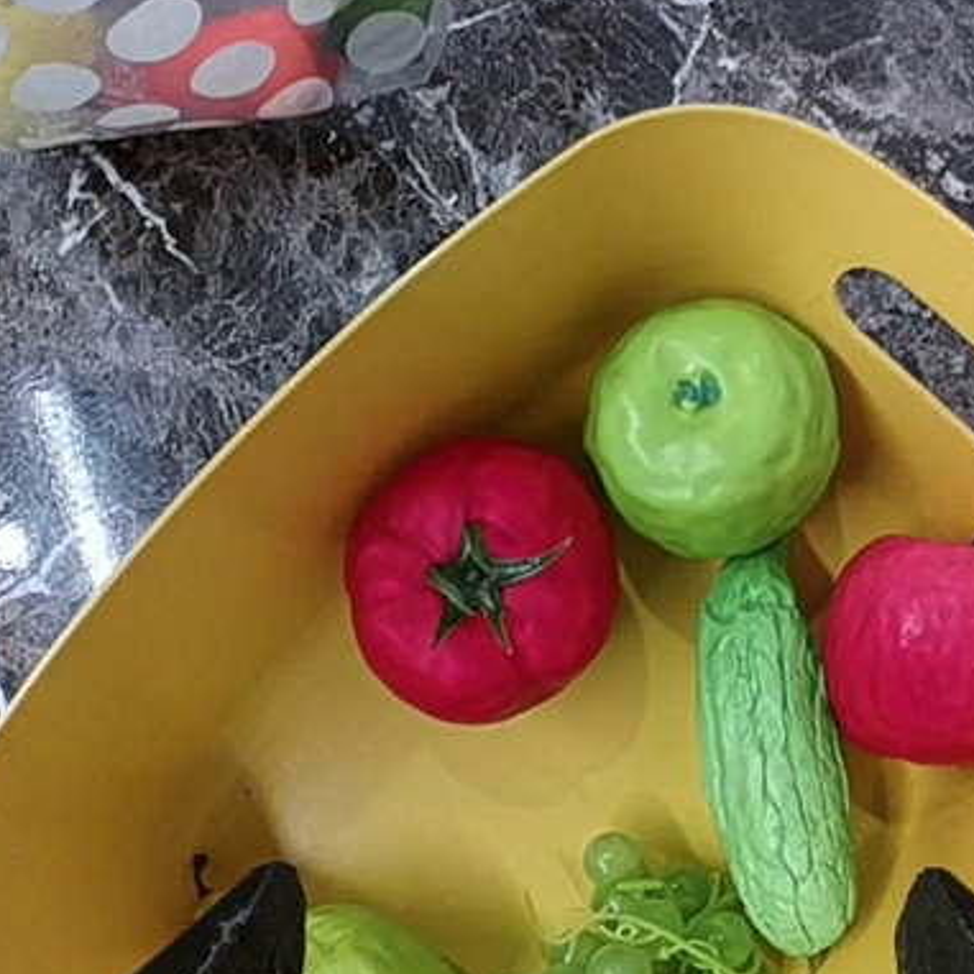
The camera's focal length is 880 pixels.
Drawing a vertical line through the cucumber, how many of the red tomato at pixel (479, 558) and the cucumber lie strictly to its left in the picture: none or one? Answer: one
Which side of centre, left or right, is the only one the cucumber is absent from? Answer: left
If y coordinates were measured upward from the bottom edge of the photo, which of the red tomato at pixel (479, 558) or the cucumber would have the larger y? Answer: the red tomato
